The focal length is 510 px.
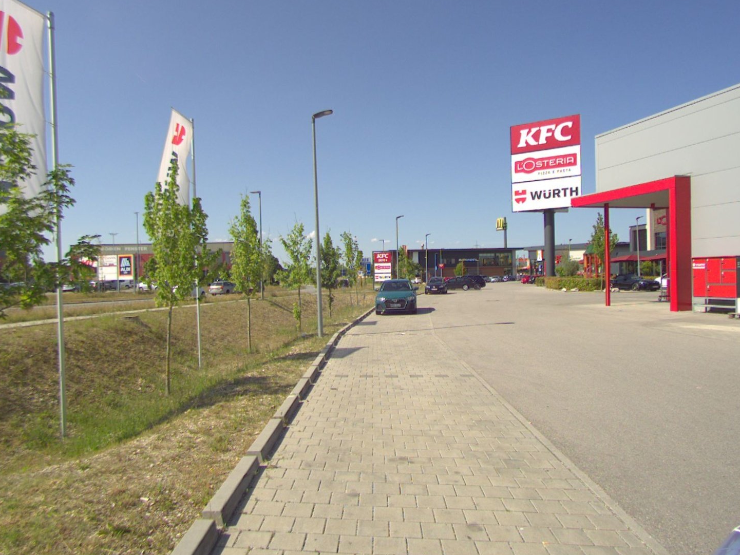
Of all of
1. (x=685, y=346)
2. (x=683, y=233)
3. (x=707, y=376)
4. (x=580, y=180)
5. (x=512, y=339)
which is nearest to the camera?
(x=707, y=376)

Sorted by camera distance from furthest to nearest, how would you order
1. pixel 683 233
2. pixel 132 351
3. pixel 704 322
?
pixel 683 233 → pixel 132 351 → pixel 704 322

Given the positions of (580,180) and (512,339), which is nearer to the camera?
(512,339)

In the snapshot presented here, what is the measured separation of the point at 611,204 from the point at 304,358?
53.5 ft

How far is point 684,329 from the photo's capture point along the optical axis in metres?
12.6

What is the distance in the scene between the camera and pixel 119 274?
5698 centimetres

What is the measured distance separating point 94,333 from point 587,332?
1335 cm

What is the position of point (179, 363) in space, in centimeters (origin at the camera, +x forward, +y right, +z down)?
(1631, -622, 269)

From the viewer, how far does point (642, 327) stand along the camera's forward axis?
13.0 metres

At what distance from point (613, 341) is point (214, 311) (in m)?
19.1

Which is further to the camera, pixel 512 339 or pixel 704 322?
pixel 704 322

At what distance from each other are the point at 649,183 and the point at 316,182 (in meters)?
11.9

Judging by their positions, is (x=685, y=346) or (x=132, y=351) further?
(x=132, y=351)

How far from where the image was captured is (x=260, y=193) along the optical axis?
112 ft

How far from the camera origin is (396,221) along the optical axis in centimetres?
3819

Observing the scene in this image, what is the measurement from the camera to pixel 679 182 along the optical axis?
680 inches

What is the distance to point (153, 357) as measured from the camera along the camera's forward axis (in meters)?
15.3

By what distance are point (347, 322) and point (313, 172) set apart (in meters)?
6.49

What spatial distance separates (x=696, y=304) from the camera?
57.2 ft

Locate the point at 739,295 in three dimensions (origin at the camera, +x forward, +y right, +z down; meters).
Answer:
(15.48, 10.72, 0.51)

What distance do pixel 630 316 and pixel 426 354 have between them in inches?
360

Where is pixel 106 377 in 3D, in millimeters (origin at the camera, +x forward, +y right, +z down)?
(12842, -6837, 2502)

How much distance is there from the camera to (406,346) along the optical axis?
11.4 m
